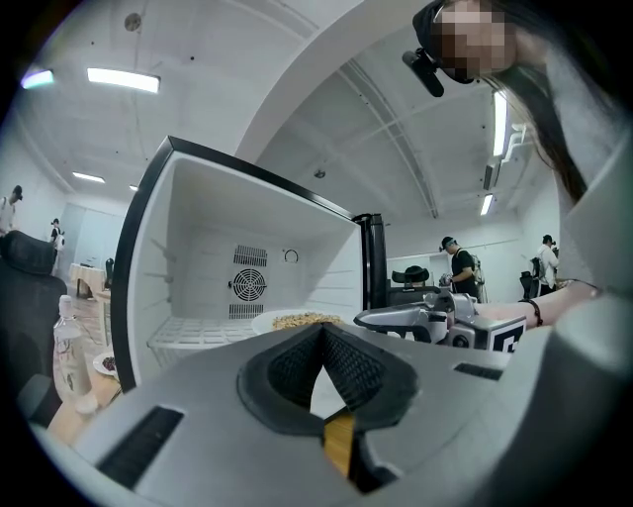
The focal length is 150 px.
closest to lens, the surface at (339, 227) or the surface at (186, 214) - The surface at (186, 214)
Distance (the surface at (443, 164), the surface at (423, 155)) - 62 centimetres
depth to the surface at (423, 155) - 222 centimetres
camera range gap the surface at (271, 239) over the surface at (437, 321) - 27 centimetres
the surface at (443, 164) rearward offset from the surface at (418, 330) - 219 centimetres
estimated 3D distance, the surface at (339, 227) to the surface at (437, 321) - 26 centimetres
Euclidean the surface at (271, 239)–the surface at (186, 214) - 22 centimetres
